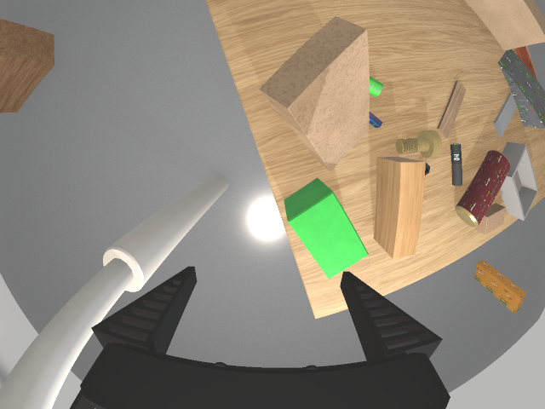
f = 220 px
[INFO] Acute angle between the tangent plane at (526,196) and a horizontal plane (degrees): 90 deg
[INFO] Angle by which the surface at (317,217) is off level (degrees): 0 deg
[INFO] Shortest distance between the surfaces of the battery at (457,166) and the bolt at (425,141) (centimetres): 4.7 centimetres
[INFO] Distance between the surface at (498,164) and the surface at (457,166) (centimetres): 8.8 centimetres
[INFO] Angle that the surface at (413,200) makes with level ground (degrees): 0 deg
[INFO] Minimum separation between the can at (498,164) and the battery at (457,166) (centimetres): 1.7 centimetres
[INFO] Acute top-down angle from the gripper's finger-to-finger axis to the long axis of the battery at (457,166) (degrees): 75 deg
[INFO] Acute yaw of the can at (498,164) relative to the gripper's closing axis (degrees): 55 deg
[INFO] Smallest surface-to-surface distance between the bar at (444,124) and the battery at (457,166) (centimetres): 1.2 centimetres
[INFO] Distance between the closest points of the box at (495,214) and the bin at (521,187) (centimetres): 2.6 centimetres
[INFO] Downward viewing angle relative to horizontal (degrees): 74 deg
